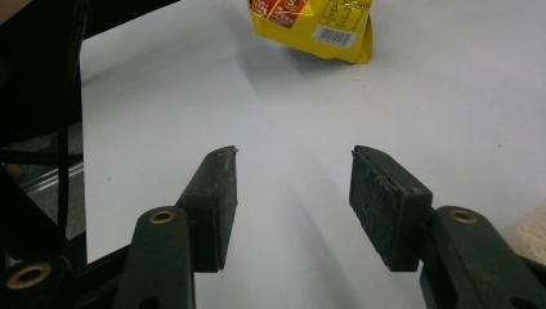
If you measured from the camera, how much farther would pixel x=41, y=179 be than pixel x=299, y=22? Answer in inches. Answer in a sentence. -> Depth difference is 36.5 inches.
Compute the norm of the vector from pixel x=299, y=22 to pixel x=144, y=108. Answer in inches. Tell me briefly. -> Around 6.0 inches, point to point.
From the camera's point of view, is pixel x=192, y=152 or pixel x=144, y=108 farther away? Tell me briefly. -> Farther: pixel x=144, y=108
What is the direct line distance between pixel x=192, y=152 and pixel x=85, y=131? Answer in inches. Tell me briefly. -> Looks like 4.5 inches.
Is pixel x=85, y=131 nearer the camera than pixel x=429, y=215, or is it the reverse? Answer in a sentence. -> Pixel x=429, y=215 is in front.
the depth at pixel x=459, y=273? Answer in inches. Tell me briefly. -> Depth: 2.1 inches.
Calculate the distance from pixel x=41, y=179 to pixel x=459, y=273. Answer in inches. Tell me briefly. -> Roughly 56.8 inches in a straight line.
